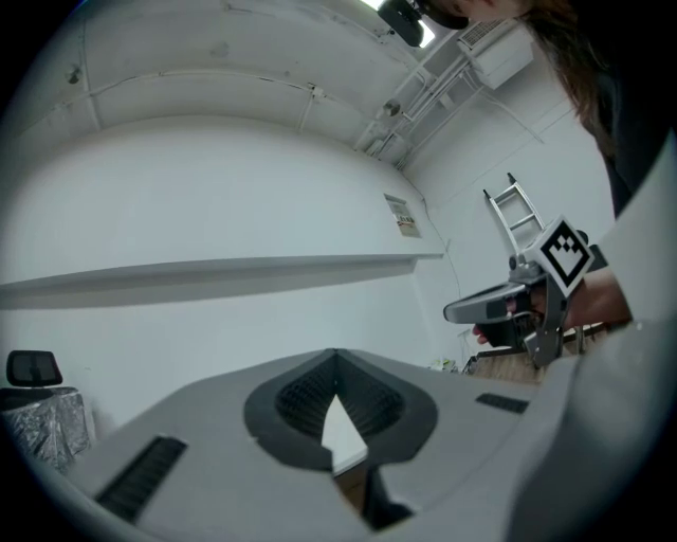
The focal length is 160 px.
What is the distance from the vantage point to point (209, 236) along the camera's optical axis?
0.644 metres

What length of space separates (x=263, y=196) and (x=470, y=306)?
1.056 metres

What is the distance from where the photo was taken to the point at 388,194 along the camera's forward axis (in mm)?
1621

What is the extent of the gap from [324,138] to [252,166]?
109.0 cm

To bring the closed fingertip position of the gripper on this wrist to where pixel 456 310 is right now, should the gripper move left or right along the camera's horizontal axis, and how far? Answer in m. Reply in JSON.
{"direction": "right", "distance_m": 0.137}

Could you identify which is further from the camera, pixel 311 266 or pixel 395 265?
pixel 395 265

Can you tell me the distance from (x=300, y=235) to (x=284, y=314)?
460 mm

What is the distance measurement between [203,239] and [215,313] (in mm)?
370

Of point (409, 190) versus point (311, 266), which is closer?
point (311, 266)

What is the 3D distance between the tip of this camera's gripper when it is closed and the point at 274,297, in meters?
0.832

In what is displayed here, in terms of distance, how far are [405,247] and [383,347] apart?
0.879 m

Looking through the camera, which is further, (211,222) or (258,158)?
(258,158)

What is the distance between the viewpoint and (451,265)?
5.759 feet

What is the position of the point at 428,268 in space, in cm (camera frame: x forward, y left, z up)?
(164.8, -103.7, 2.8)

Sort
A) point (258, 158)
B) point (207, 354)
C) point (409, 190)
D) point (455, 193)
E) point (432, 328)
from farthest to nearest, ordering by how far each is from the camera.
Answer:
point (409, 190) → point (455, 193) → point (432, 328) → point (258, 158) → point (207, 354)

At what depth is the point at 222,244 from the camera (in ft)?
2.182

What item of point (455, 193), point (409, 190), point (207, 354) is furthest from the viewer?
point (409, 190)

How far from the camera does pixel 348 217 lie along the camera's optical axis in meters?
1.148

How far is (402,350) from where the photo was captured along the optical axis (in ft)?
3.792

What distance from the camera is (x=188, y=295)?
25.00 inches

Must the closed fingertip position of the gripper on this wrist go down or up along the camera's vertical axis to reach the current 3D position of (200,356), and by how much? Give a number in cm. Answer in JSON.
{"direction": "down", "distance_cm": 35.8}

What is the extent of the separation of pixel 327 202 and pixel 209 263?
2.749 ft

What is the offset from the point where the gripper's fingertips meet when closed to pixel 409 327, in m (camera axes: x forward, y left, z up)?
(1.166, -0.630, -0.442)

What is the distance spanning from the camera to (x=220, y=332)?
661 mm

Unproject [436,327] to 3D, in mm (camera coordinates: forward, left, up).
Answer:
(1418, -1012, -577)

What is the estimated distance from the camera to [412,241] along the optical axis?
146.8 cm

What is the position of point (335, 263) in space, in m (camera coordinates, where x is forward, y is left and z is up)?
(1.118, 0.005, 0.055)
